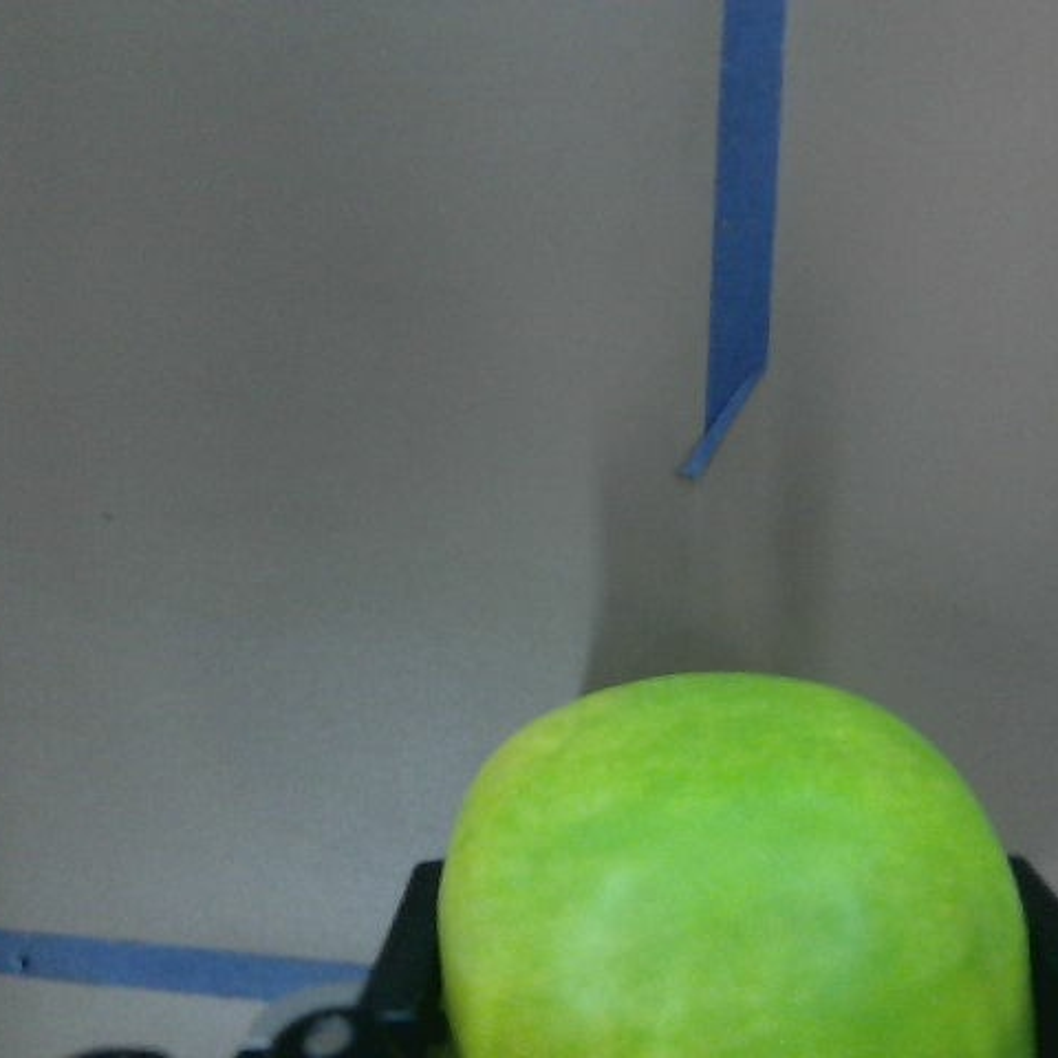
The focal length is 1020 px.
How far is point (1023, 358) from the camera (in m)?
0.161
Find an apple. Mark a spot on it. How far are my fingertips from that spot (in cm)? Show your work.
Where the fingertips would meet: pixel (721, 904), depth ≈ 16.0 cm
Apple: pixel (706, 865), depth ≈ 12.6 cm
Forward = object depth - fingertip depth = 12.6 - 16.0 = -3.4 cm
Right of the fingertips ≈ -0.4 cm
Down from the fingertips ≈ -1.8 cm
Total distance = √(forward² + right² + down²) = √((-3.4)² + (-0.4)² + (-1.8)²) = 3.9 cm
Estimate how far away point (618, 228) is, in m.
0.167
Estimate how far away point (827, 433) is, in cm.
16.7
